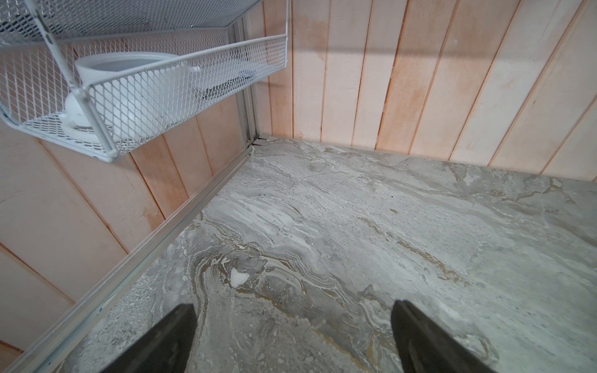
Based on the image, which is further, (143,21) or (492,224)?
(492,224)

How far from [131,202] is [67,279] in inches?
3.97

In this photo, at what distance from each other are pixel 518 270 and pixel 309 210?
8.93 inches

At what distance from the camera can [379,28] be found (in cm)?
33.5

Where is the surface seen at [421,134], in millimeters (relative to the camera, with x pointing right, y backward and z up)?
(242, -392, 100)

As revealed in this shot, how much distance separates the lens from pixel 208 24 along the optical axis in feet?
1.065

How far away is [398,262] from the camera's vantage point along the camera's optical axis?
22.5cm

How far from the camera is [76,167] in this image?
228mm

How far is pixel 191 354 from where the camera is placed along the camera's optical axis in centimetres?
16.9

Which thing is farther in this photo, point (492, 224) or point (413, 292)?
point (492, 224)

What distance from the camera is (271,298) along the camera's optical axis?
20.0 centimetres

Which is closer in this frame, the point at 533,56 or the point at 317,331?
the point at 317,331

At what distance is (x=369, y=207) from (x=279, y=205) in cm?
12.6

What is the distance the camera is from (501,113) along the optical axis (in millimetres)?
339

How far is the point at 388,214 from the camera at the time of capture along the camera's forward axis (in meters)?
0.277

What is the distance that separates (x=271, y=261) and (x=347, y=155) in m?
0.248

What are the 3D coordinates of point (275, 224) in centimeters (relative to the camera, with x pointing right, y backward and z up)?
(-2.3, -27.1, -4.1)
